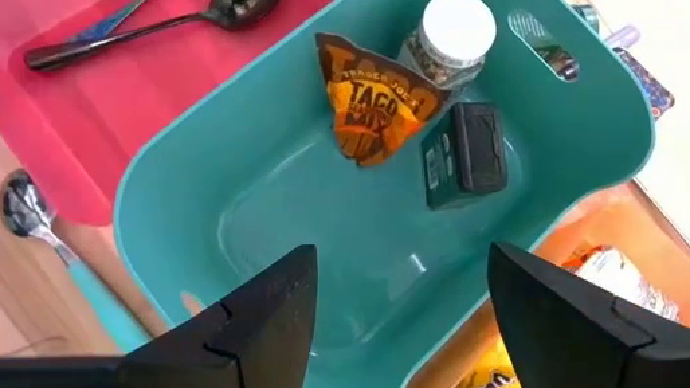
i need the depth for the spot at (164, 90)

about 13.7 in

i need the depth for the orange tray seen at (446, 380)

about 10.2 in

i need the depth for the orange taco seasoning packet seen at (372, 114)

about 11.4 in

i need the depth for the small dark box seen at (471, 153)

about 10.5 in

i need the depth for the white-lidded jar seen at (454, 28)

about 10.0 in

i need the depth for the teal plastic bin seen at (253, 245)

about 12.8 in

